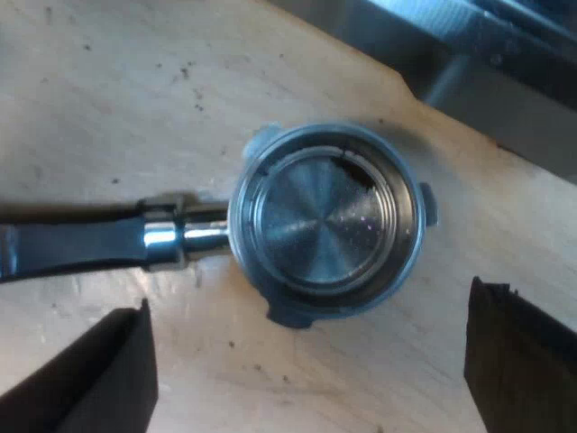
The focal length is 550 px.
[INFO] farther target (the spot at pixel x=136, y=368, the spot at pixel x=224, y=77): The spot at pixel x=224, y=77.
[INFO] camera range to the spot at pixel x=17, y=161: 207 mm.
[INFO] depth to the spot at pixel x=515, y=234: 202 mm.
